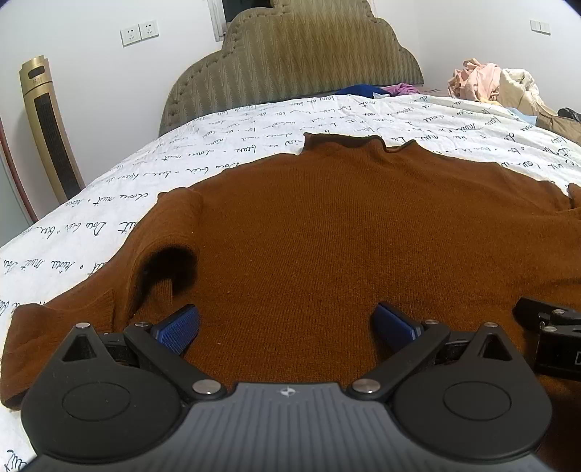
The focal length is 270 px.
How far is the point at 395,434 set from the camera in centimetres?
4.2

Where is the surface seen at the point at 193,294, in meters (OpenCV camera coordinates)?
(-0.059, 0.033, 0.162)

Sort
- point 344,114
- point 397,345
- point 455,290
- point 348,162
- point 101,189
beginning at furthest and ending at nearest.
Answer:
point 344,114
point 101,189
point 348,162
point 455,290
point 397,345

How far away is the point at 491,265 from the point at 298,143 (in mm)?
330

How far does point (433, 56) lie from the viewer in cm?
165.4

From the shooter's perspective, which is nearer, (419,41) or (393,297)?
(393,297)

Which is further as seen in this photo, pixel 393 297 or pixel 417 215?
pixel 417 215

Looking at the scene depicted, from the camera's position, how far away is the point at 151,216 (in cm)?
19.7

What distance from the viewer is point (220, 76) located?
1.067 meters

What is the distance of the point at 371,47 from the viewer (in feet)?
4.696

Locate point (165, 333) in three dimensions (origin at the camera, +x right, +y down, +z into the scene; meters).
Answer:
(-0.049, 0.037, 0.098)

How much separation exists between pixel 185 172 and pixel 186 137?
218mm

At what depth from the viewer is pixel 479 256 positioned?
0.507 ft

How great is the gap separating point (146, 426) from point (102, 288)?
0.169 m

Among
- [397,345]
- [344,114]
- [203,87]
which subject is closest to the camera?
[397,345]

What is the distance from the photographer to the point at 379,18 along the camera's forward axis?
4.476 feet

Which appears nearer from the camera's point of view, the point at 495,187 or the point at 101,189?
the point at 495,187

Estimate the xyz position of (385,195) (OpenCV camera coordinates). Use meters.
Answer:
(0.090, -0.043, 0.233)

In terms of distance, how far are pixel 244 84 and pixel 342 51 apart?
706 millimetres

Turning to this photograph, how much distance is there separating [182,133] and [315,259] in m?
0.565

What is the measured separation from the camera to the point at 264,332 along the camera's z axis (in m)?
0.136

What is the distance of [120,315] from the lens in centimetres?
14.3

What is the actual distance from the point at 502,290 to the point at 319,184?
19.1 cm
